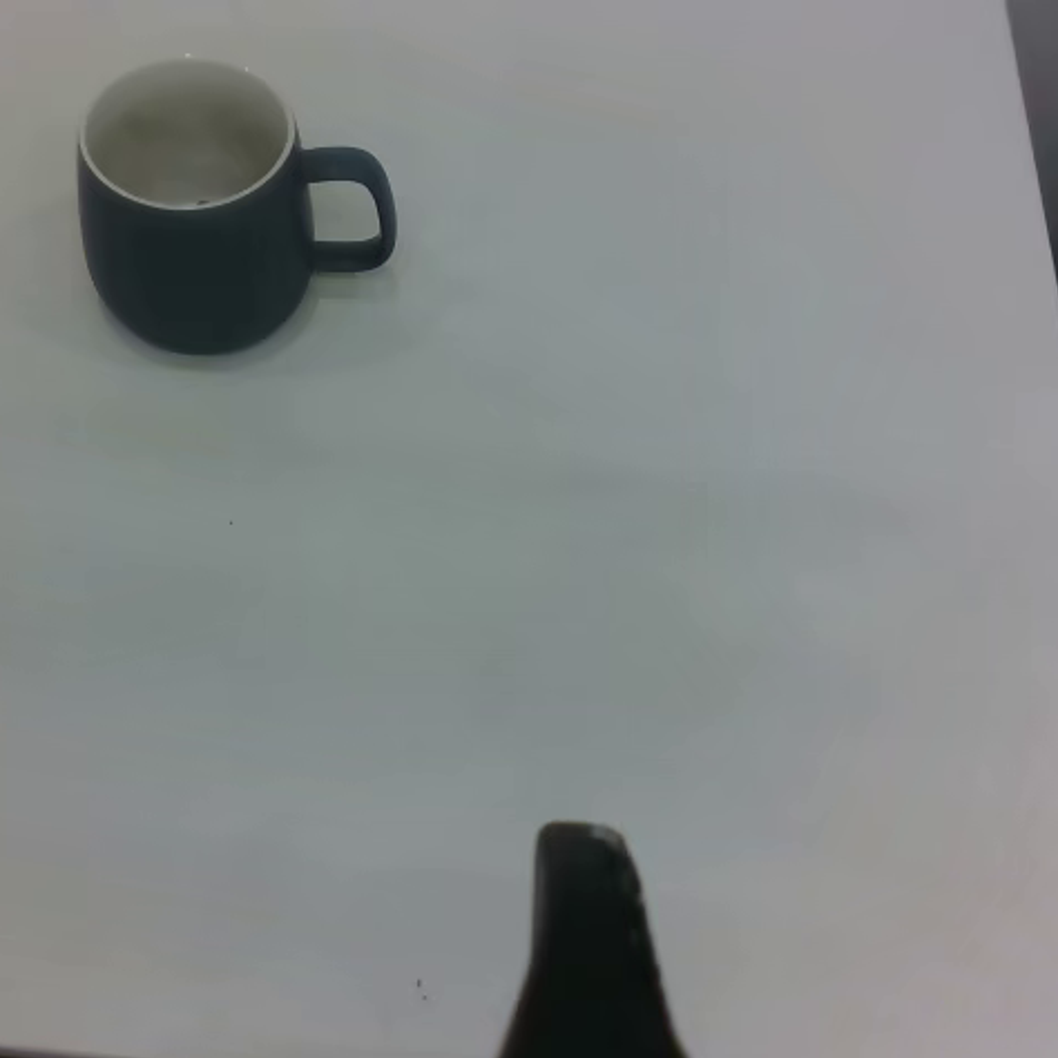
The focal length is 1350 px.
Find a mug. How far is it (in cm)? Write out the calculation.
Pixel: (197, 168)
Edges: (140, 71), (292, 313)
Apparent size = sqrt((292 - 140)^2 + (313 - 71)^2) = 286 px
Physical size: about 11.0 cm
Depth = focal length * physical size / apparent size = 1350 * 11.0 / 286 = 51.9 cm
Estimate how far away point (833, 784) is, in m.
0.48
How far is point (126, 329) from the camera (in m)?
0.58
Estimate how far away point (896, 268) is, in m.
0.60
